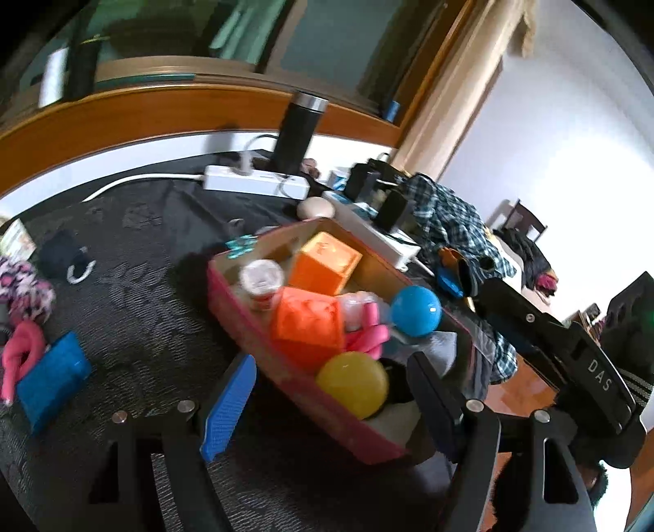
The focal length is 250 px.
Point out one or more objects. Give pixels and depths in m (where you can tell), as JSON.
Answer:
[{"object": "yellow ball", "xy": [354, 385], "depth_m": 0.172}, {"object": "blue pouch", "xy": [51, 389]}, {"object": "blue ball", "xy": [415, 311], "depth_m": 0.241}, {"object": "small jar", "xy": [262, 282], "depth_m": 0.220}, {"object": "pink-walled cardboard box", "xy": [262, 348], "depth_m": 0.183}, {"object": "pink cloth", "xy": [19, 356]}]

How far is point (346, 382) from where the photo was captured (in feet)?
0.567

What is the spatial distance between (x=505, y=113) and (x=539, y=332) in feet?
8.806

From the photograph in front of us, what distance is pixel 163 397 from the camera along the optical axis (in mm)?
153

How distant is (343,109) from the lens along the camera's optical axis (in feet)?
2.186

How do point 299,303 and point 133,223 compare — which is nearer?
point 299,303

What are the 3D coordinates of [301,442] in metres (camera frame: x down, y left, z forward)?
(0.124, 0.023, 0.176)

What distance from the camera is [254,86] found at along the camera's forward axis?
0.423 m

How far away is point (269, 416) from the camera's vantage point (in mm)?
181

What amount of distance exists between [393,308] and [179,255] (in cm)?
24.8

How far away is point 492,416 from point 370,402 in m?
0.117

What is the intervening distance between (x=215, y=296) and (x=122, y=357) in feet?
0.347

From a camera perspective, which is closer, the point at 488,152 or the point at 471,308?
the point at 471,308

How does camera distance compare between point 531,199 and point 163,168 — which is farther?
point 531,199

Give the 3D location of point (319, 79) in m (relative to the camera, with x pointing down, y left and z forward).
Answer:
(-0.697, 0.037, 0.629)

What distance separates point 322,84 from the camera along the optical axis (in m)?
0.650

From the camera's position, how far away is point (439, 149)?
1.039 m

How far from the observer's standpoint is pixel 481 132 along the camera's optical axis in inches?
69.14
